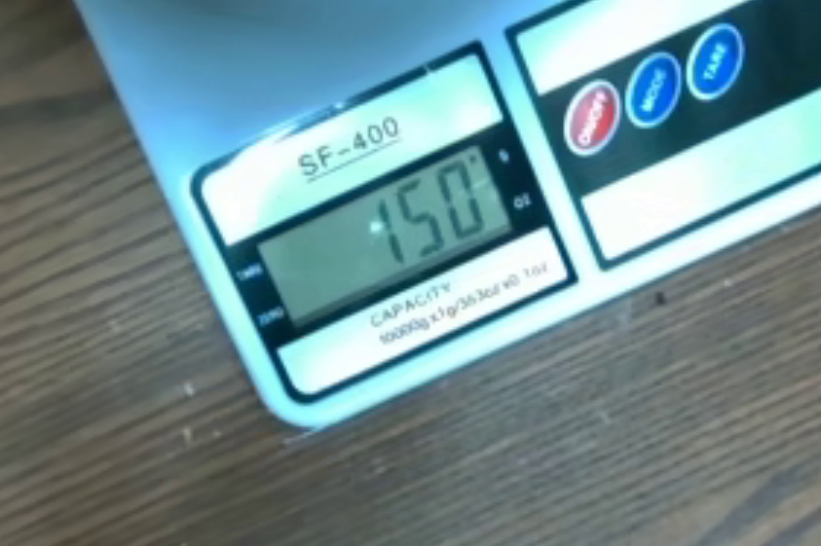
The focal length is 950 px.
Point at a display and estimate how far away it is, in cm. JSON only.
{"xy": [413, 223], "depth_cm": 20.5}
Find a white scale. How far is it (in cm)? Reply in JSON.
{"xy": [463, 141], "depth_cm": 20.3}
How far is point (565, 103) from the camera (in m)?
0.20
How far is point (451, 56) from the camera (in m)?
0.20
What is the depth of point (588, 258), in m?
0.21
